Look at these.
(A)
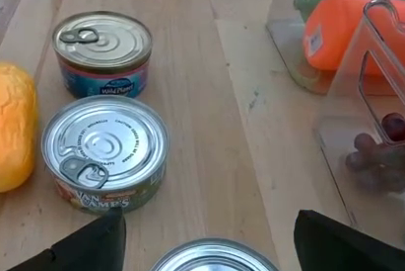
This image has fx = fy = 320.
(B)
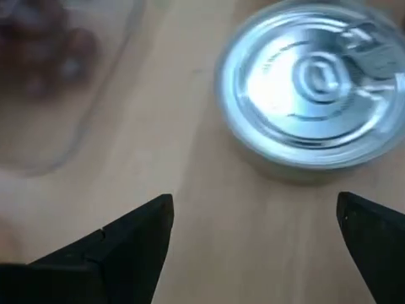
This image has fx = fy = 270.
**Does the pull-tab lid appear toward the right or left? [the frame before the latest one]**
left

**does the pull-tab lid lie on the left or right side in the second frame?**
right

